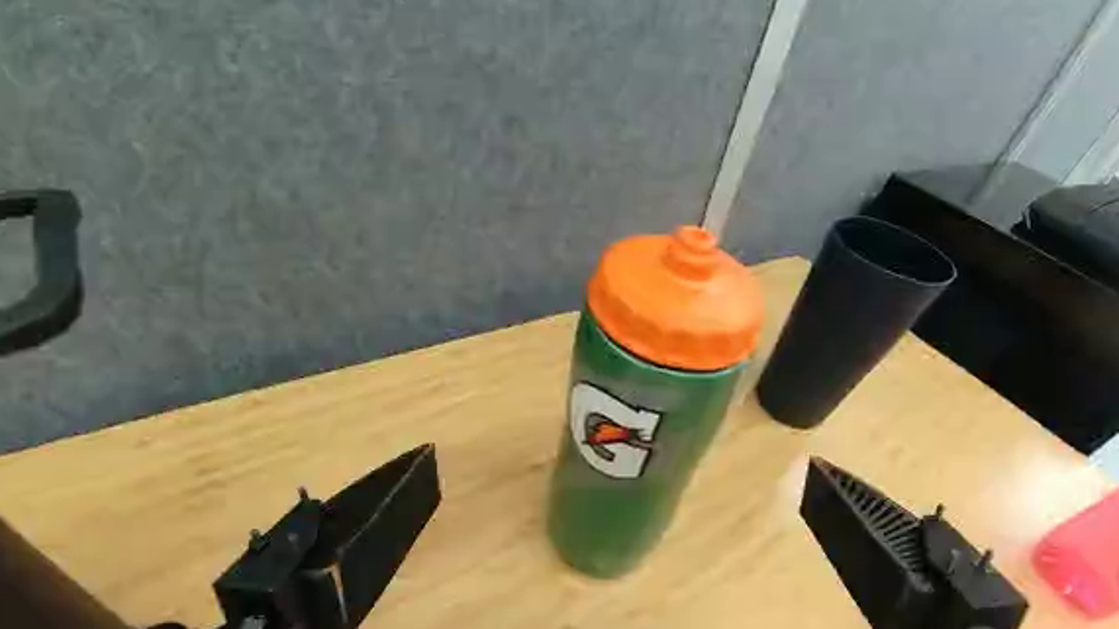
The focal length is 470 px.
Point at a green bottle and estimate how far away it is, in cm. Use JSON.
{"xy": [673, 316], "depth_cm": 16.2}
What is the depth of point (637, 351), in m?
0.168
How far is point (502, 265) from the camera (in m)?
0.436
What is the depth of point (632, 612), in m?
0.287
